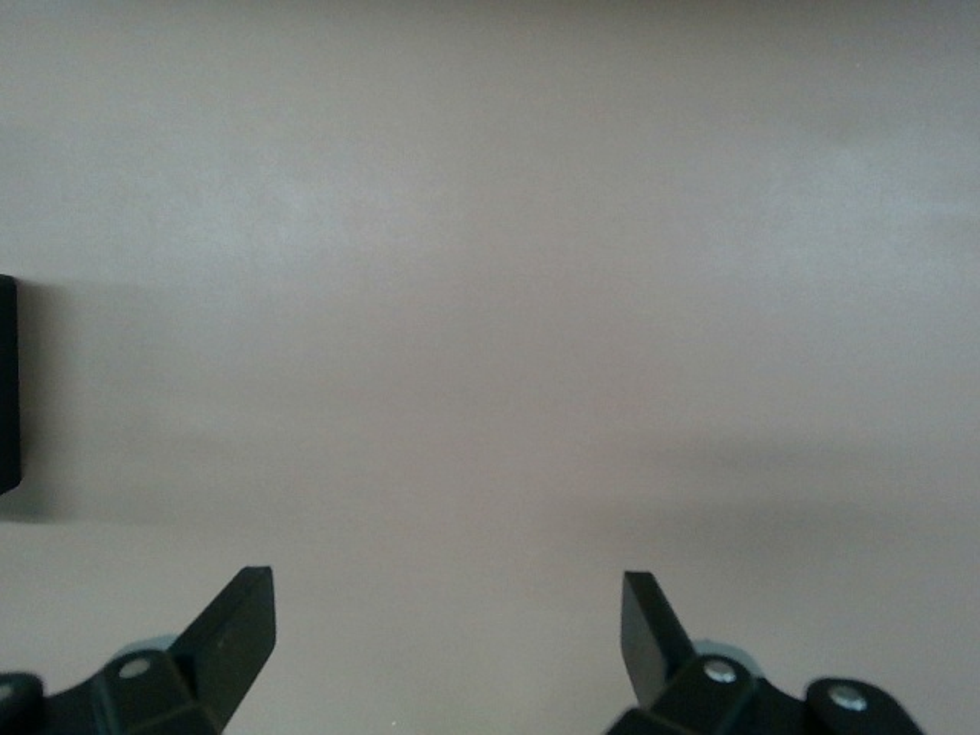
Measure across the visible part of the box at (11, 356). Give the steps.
Real size ≈ 21.6 cm
Edge pixels: (11, 277), (11, 489)
Apparent size = 489 - 277 = 212 px
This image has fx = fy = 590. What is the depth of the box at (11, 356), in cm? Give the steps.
Depth = focal length * real size / apparent size = 590 * 21.6 / 212 = 60.1 cm
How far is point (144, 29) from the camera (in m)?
0.567
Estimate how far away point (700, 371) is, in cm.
58.3
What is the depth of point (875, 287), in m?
0.569
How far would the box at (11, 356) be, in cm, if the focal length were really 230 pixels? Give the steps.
Depth = focal length * real size / apparent size = 230 * 21.6 / 212 = 23.4 cm
